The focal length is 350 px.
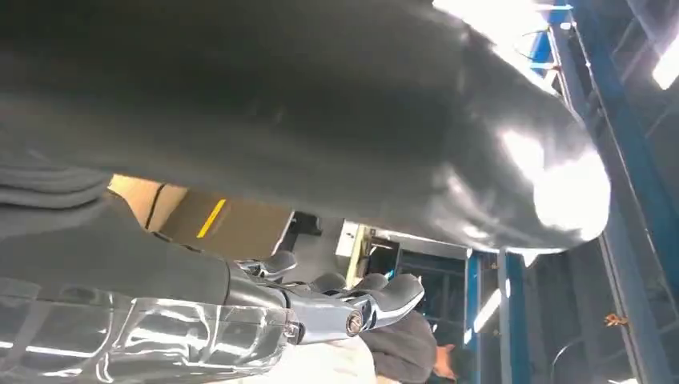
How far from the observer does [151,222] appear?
53.0cm
